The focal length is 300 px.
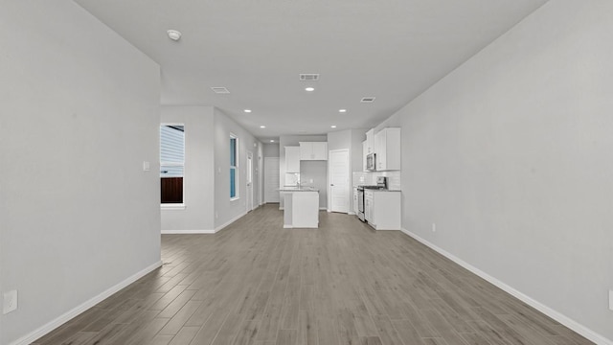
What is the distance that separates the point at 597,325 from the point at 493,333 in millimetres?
700

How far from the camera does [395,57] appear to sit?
3.83m

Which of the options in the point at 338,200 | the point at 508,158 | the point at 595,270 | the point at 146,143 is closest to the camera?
the point at 595,270

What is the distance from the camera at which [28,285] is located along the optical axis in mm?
2154

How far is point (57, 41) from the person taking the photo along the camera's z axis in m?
2.45

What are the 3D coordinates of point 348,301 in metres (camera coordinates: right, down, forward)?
(0.40, 1.23, 2.86)

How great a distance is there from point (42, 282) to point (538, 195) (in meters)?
4.19

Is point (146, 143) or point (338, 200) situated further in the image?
point (338, 200)

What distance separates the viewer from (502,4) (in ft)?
8.65

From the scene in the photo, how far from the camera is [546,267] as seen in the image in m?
2.63

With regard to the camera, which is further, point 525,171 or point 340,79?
point 340,79

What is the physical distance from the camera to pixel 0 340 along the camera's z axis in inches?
77.6

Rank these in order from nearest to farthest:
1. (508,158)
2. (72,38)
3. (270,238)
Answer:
(72,38) < (508,158) < (270,238)

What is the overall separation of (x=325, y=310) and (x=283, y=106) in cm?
464

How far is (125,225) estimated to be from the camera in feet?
11.0

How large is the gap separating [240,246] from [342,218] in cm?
397

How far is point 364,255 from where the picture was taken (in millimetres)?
4547

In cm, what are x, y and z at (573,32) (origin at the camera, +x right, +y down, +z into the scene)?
(211, -111, 236)

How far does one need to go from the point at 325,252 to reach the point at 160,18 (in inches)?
147

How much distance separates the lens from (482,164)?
3.58 meters

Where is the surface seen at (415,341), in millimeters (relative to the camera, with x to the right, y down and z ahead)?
(785, 1220, 2156)

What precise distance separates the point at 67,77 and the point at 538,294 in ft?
15.0

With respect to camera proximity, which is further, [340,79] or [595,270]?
[340,79]
